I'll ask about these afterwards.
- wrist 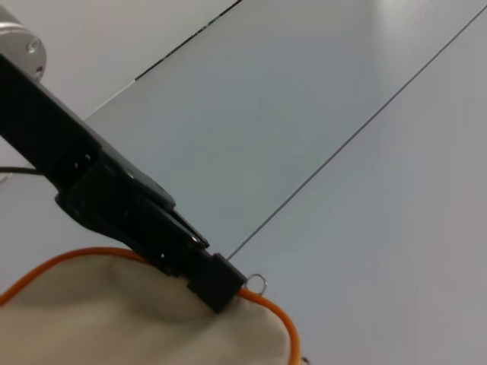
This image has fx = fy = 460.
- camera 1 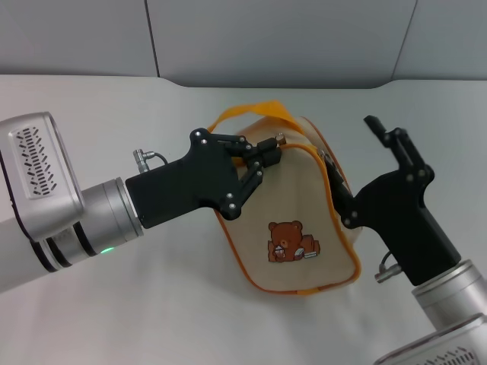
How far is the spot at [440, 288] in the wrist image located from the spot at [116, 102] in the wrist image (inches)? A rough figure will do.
23 inches.
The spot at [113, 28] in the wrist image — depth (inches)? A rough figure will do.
30 inches.
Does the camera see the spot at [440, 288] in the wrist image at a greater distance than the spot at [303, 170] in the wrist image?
No.
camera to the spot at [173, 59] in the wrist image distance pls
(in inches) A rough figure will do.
34 inches.
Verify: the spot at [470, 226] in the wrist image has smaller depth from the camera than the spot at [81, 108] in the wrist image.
Yes.
